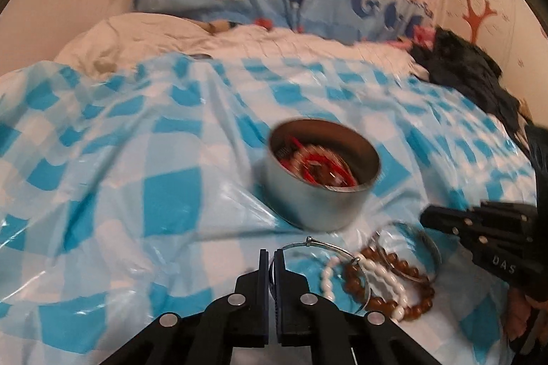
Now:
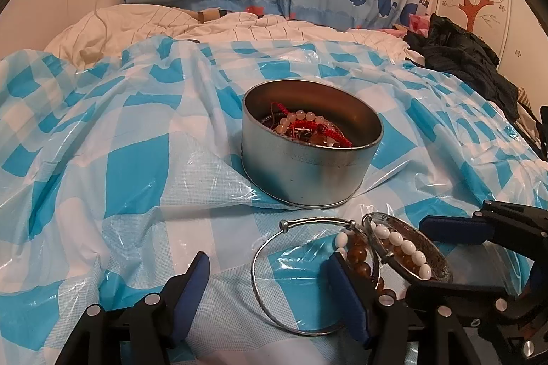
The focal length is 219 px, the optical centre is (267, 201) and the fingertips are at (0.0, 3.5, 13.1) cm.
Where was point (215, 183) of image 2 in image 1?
[243, 212]
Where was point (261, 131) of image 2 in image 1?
[281, 170]
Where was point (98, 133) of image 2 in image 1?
[128, 156]
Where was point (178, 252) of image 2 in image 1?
[212, 267]
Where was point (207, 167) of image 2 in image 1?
[235, 198]
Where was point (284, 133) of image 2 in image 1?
[299, 169]
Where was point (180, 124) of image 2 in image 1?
[206, 153]
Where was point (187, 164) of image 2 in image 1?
[217, 195]
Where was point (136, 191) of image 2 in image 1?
[173, 216]
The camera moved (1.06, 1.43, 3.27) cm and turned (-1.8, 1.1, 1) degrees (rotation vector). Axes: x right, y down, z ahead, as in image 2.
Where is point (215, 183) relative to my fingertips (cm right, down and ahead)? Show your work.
Match in image 1: (243, 212)
Lens distortion: small
With the camera's turn undone = (243, 212) rotated by (1.8, -1.1, -1) degrees = (239, 206)
Parallax in x = 239 − 215 = 24 px
Pixels from centre = 239 − 267 = -28 px
Depth = (focal length × move right − pixels from centre × move ahead) ÷ parallax = (219 × 1.06 − (-28) × 3.27) ÷ 24 = (232.14 − (-91.56)) ÷ 24 = 323.7 ÷ 24 = 13.5 cm
Right of the camera = (x − centre x) × depth ÷ focal length = (215 − 267) × 13.5 ÷ 219 = -3.2 cm
Down from the camera = (y − centre y) × depth ÷ focal length = (183 − 201) × 13.5 ÷ 219 = -1.1 cm
From the fingertips = (right, down, depth) − fingertips = (-3.2, -1.1, 13.5) − (0.0, 3.5, 13.1) = (-3.2, -4.6, 0.4) cm
Is that point where the fingertips would close? no
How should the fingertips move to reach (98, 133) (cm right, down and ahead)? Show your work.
Match in image 1: (128, 156)
Lens distortion: too large to triangulate
Depth by eye ≈ 14.6 cm
Right of the camera ≈ -15.2 cm
Down from the camera ≈ -6.2 cm
From the fingertips = (right, down, depth) − fingertips = (-15.2, -6.2, 14.6) − (0.0, 3.5, 13.1) = (-15.2, -9.7, 1.5) cm
Is that point where the fingertips would close? no
